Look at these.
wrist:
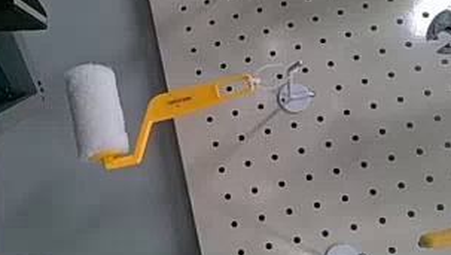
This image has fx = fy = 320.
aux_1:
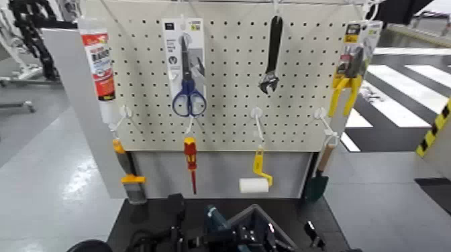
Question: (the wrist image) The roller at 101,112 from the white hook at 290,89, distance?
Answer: 8.0 inches

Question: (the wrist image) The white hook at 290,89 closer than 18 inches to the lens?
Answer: yes

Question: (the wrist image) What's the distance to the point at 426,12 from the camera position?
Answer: 15.0 inches

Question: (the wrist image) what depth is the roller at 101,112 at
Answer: 10.2 inches

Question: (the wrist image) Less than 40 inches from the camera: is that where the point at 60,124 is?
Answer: yes

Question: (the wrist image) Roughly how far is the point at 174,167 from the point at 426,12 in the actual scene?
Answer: 13.1 inches

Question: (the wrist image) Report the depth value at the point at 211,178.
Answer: 13.5 inches

